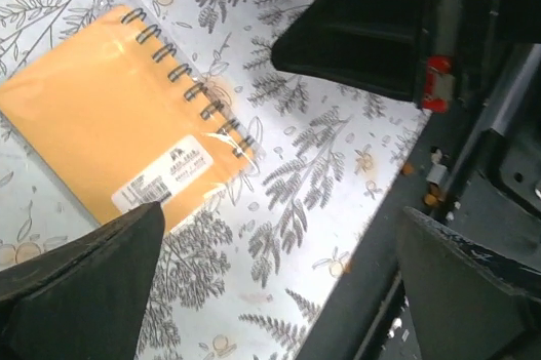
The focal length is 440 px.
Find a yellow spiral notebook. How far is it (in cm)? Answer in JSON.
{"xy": [119, 120], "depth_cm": 22.1}
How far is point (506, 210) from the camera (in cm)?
27.8
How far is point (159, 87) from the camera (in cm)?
22.4
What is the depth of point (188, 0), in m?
0.248
